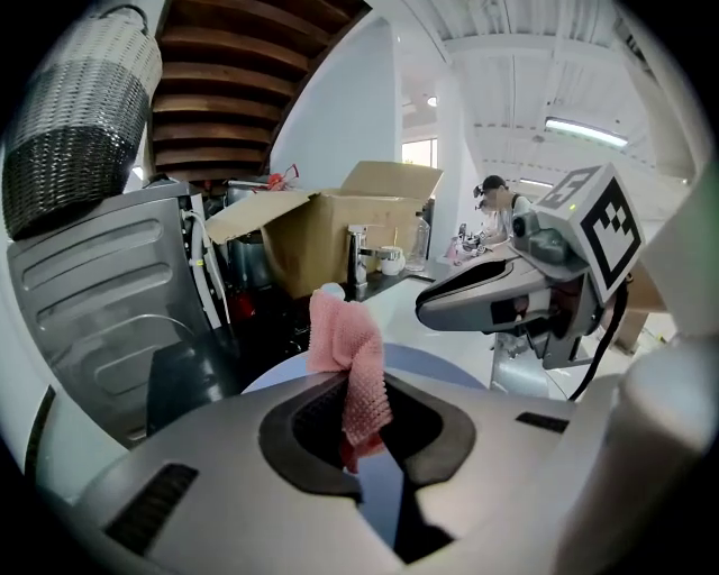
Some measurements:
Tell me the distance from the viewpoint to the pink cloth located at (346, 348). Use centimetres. about 10.1 centimetres
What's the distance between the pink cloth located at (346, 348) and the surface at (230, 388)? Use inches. about 7.3 inches
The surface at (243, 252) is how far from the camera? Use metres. about 1.042 metres
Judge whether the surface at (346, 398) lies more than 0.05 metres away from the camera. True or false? true
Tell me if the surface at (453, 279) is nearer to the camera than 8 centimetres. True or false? false
